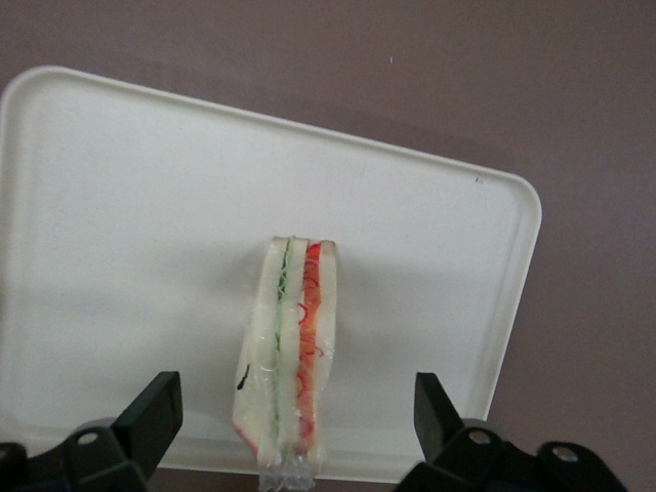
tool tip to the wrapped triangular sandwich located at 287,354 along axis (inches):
3
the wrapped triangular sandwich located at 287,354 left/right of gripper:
left
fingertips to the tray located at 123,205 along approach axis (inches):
5
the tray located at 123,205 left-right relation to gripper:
left
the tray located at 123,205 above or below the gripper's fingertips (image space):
above
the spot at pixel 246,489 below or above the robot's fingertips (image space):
below
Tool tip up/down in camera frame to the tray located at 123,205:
up
